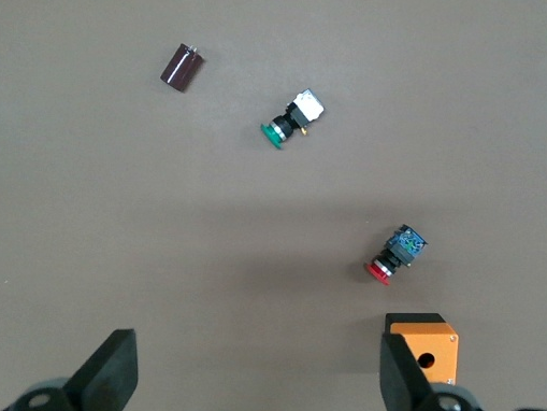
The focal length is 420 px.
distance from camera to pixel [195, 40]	21 inches
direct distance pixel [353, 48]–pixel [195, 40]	8 inches
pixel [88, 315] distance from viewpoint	23 inches
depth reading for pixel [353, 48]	20 inches
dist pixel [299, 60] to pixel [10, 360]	23 inches
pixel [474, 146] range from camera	21 inches
